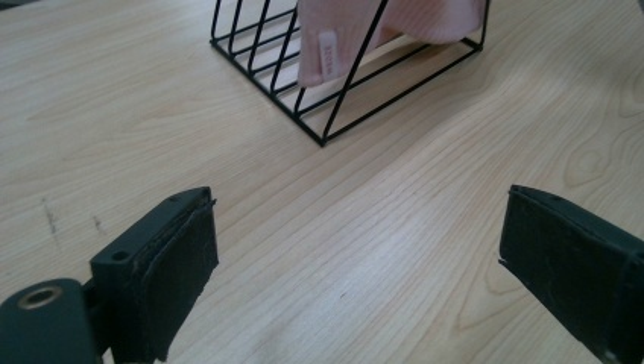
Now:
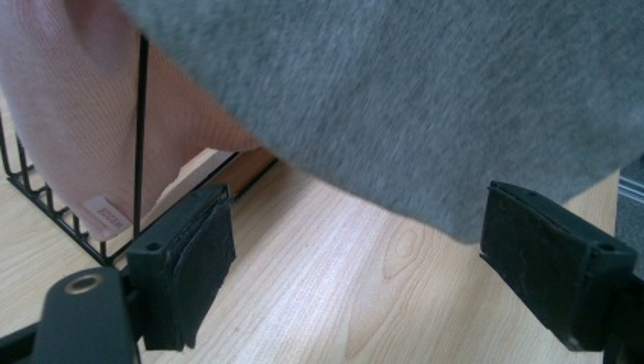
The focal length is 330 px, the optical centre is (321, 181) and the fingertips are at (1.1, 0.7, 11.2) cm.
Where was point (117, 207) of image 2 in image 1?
[339, 49]
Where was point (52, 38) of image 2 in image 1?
out of view
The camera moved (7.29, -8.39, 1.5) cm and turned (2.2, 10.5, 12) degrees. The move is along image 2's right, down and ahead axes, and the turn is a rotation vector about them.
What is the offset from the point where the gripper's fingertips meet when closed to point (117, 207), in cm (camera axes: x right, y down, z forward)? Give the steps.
In image 1: (339, 49)
Lens distortion: small
With the camera's turn undone = (339, 49) rotated by (-2.2, -10.5, -12) degrees = (252, 67)
Disparity in y = 67 − 207 = -140 px
Pixels from centre = 67 − 181 = -114 px
Depth = (focal length × move down − pixels from centre × move ahead) ÷ disparity = (330 × (-8.39) − (-114) × 1.5) ÷ (-140) = (-2768.7 − (-171)) ÷ (-140) = -2597.7 ÷ (-140) = 18.6 cm
Right of the camera = (x − centre x) × depth ÷ focal length = (117 − 321) × 18.6 ÷ 330 = -11.5 cm
Down from the camera = (y − centre y) × depth ÷ focal length = (207 − 181) × 18.6 ÷ 330 = 1.5 cm
From the fingertips = (right, down, depth) − fingertips = (-11.5, 1.5, 18.6) − (1.1, 0.7, 11.2) = (-12.6, 0.8, 7.4) cm
Is that point where the fingertips would close? no
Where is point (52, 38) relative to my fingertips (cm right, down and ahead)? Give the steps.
In image 1: out of view, so can't triangulate
Depth by eye ≈ 11.8 cm
Right of the camera = (x − centre x) × depth ÷ focal length = (52 − 321) × 11.8 ÷ 330 = -9.6 cm
Down from the camera = (y − centre y) × depth ÷ focal length = (38 − 181) × 11.8 ÷ 330 = -5.1 cm
From the fingertips = (right, down, depth) − fingertips = (-9.6, -5.1, 11.8) − (1.1, 0.7, 11.2) = (-10.7, -5.8, 0.6) cm
Is that point where the fingertips would close? no
